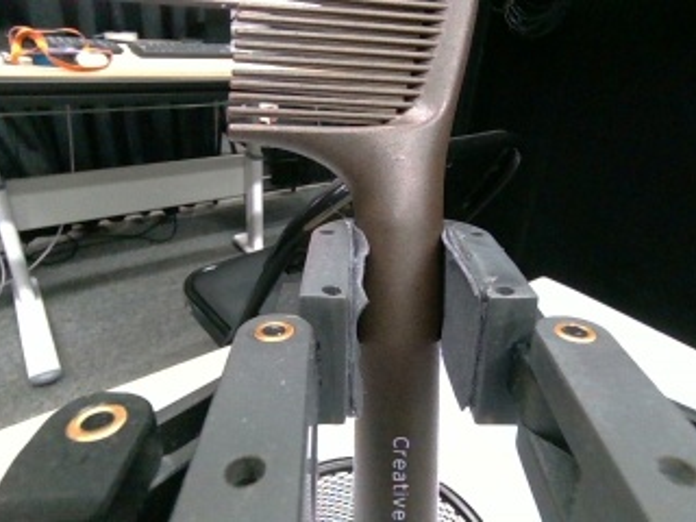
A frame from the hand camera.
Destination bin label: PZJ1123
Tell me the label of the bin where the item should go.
PZJ1123

Estimate, in the real 3D scene, the distance from the comb at (401, 327) to pixel (416, 155). [millimetres] A rough figure will do. Just the number.
36

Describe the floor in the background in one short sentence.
The floor is covered in grey carpet.

Estimate depth: the comb at (401, 327). [millimetres] A rough figure will do. Just the number.
101

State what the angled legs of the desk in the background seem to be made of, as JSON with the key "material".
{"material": "metal"}

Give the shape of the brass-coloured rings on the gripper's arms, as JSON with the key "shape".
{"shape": "round"}

